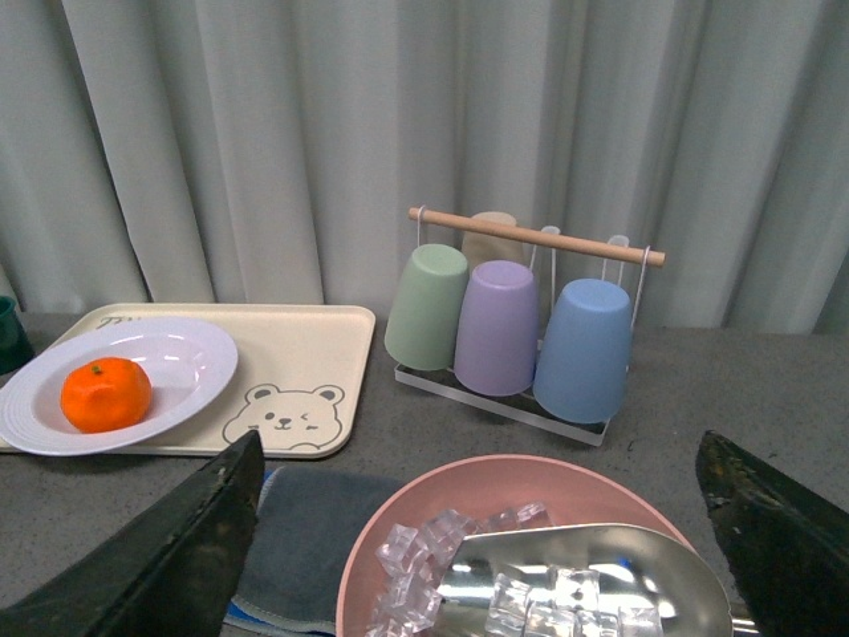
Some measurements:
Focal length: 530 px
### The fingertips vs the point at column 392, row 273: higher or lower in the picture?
lower

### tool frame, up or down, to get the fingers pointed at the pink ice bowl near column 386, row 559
down

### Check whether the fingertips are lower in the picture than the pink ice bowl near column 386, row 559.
no

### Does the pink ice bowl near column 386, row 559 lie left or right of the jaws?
left

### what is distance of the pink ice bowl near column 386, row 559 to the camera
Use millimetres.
310

